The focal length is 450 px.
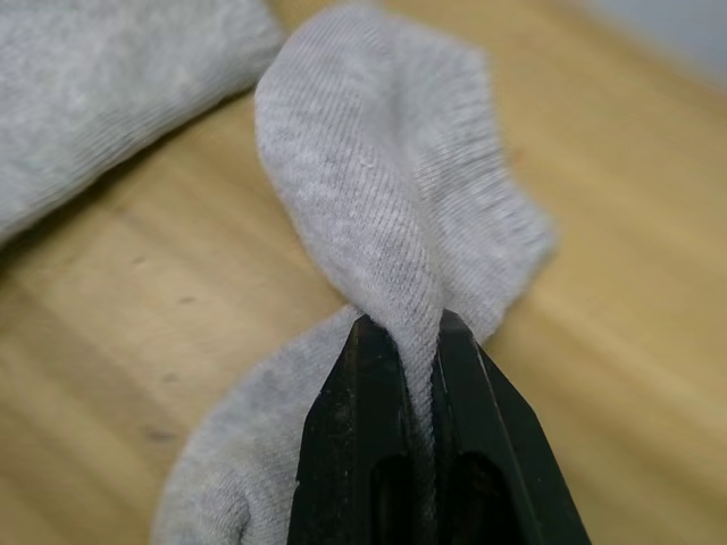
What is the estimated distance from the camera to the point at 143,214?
15.2cm

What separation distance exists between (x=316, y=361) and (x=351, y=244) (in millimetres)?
34

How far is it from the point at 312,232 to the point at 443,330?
3.7 cm

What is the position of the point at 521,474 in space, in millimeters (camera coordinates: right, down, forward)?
(21, 27, 59)

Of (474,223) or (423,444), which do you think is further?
(474,223)

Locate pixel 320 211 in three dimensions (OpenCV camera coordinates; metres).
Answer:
(-0.009, -0.012, 0.093)

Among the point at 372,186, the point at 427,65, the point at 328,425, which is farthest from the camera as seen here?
the point at 427,65

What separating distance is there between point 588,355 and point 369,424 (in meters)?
0.101

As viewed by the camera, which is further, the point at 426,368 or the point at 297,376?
the point at 297,376

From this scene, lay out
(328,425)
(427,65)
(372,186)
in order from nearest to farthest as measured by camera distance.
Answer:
(328,425) < (372,186) < (427,65)

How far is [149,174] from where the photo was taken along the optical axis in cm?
15.6

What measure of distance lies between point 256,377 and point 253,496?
0.030m

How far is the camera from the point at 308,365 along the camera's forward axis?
0.345 feet

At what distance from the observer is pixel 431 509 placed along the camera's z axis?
69 millimetres

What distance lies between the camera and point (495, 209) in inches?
4.76

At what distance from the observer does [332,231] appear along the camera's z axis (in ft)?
0.296

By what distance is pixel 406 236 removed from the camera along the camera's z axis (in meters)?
0.083

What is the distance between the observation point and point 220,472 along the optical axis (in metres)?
0.090

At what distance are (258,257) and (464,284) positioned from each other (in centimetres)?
7.0

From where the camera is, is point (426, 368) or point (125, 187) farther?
point (125, 187)

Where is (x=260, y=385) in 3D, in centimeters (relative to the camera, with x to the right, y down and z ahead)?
(-2.5, 2.7, 10.6)

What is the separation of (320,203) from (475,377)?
47 millimetres

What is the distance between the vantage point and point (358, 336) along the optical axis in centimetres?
7.6
